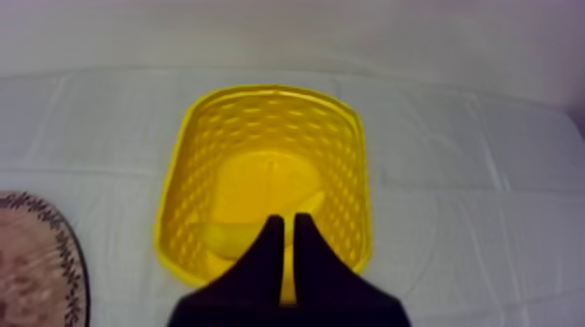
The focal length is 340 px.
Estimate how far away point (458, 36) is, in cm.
47.6
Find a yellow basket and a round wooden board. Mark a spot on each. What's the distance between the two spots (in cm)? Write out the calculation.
Yellow basket: at (269, 156), depth ≈ 42.2 cm
Round wooden board: at (43, 272), depth ≈ 30.3 cm
Offset in the image plane ≈ 30.2 cm
Depth offset = 42.2 - 30.3 = 11.9 cm
Straight-line distance = √(offset in the image plane² + depth offset²) = √(30.2² + 11.9²) = 32.5 cm
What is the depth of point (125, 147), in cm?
41.1
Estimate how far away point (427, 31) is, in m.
0.472
